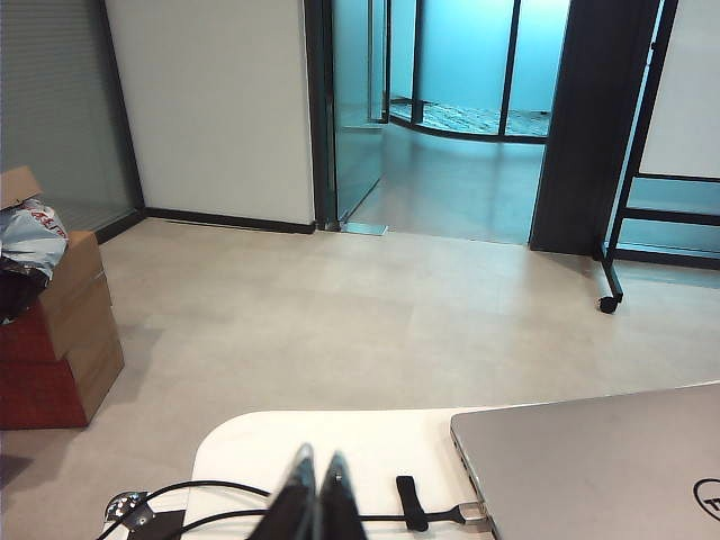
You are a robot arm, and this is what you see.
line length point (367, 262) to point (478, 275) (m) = 0.49
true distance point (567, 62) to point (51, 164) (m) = 2.18
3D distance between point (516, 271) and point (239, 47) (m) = 1.57
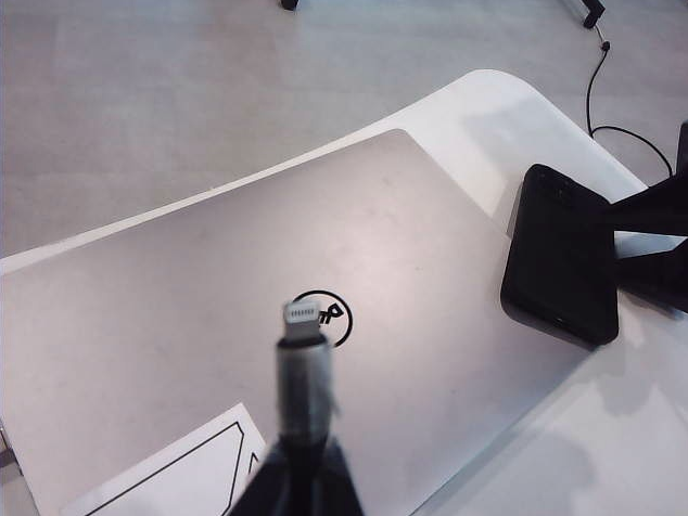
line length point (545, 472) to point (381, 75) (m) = 1.52
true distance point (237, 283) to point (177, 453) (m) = 0.10
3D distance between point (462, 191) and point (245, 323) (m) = 0.20
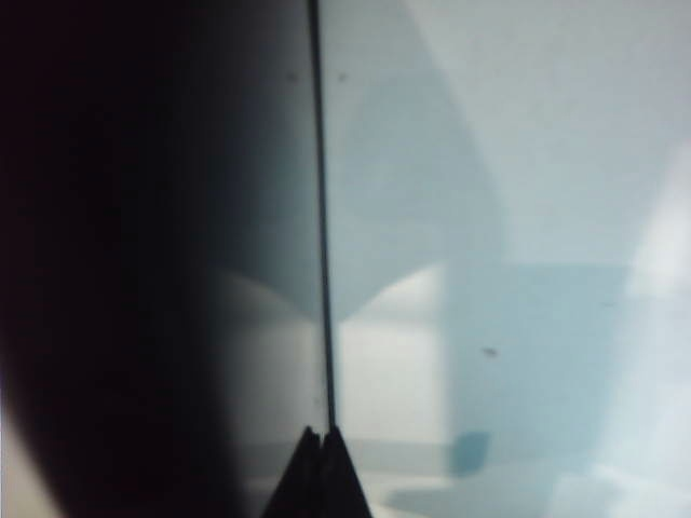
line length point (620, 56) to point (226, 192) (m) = 0.08
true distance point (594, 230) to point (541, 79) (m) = 0.03
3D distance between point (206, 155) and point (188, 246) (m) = 0.02
